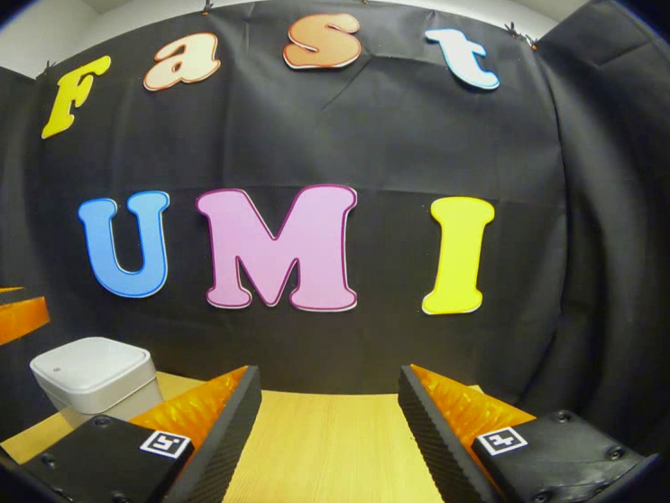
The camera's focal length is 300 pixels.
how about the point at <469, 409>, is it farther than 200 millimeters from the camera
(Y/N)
N
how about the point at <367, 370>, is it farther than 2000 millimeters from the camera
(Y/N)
N
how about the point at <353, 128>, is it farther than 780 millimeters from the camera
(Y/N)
N
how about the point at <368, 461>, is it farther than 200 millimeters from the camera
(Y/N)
Y
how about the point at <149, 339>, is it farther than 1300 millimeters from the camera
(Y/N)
N
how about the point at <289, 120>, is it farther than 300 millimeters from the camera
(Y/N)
Y
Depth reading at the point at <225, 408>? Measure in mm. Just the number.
94
